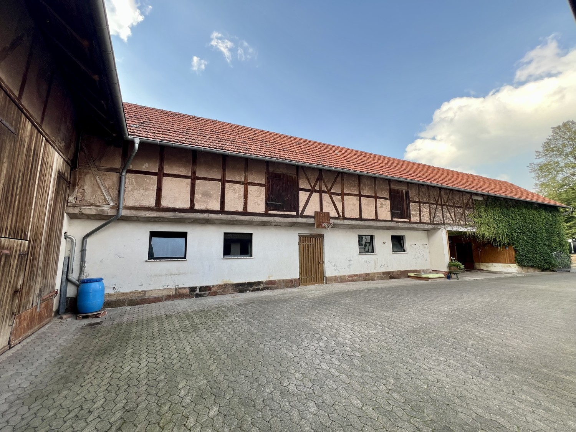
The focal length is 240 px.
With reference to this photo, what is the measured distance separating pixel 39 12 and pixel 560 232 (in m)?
25.2

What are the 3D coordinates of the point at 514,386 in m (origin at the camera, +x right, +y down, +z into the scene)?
(2.41, 1.81, 2.52)

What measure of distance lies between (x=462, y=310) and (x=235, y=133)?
9133 millimetres

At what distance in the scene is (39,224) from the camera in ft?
14.7

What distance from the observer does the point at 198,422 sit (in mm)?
2029

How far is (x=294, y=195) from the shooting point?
8.89 m

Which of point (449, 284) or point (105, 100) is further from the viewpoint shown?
point (449, 284)

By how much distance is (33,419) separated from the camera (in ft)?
7.07

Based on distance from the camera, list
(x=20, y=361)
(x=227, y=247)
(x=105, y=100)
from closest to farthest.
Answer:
1. (x=20, y=361)
2. (x=105, y=100)
3. (x=227, y=247)

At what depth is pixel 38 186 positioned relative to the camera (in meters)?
4.35

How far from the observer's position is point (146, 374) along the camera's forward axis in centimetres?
284

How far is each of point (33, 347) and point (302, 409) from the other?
447 centimetres

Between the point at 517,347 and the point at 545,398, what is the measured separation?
4.93 feet

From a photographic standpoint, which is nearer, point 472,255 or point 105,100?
point 105,100

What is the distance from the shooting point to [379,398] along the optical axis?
230 centimetres

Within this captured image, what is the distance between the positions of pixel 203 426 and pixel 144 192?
6.45m

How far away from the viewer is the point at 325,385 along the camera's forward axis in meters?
2.55

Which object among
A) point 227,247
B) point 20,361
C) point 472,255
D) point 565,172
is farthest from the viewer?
point 565,172

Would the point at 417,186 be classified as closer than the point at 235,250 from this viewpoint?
No

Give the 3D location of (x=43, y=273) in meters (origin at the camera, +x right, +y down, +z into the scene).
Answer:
(-4.97, 1.16, 4.83)

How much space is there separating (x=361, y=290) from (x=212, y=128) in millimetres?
8076

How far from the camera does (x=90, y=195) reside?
6.39m

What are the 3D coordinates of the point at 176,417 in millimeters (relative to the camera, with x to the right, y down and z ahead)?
(-987, 1781, 2094)
